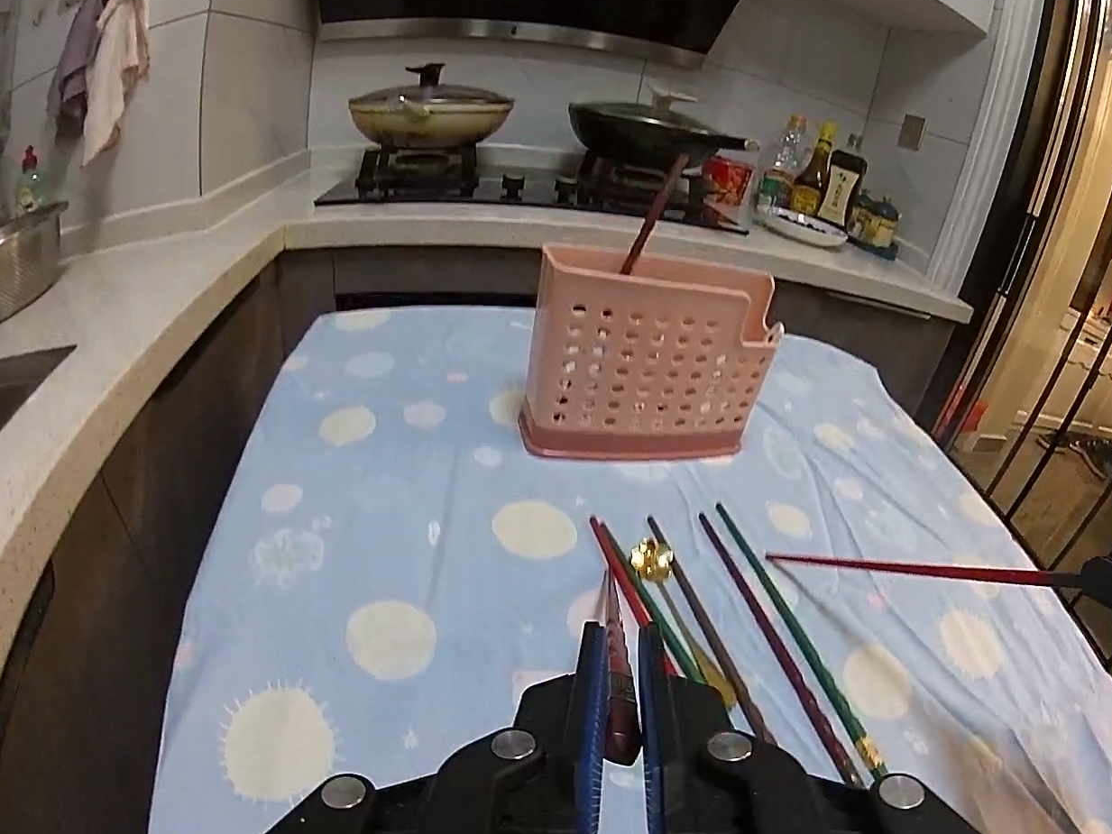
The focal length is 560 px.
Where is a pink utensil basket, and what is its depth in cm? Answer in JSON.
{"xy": [653, 364], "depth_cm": 37.7}
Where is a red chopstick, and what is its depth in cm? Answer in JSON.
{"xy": [783, 657], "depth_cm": 30.5}
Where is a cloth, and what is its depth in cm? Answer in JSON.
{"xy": [397, 568], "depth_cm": 30.1}
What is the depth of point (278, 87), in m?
0.697
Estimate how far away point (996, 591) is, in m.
0.390
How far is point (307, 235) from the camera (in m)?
0.641
